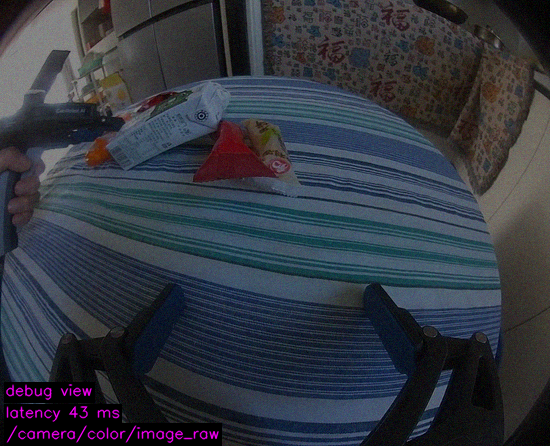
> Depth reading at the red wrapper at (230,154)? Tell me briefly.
About 5.0 inches from the camera.
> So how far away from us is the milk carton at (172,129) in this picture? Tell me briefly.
Approximately 6.0 inches.
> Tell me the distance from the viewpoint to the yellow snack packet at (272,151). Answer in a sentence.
It's 5.7 inches away.
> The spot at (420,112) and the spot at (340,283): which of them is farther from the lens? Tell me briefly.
The spot at (420,112), I'd say.
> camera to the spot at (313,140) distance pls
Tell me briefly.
Approximately 7.6 inches.
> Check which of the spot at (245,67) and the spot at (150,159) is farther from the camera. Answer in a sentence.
That would be the spot at (245,67).
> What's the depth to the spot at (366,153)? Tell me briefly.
Somewhere near 7.2 inches.
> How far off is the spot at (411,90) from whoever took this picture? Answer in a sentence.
The depth is 23.4 inches.
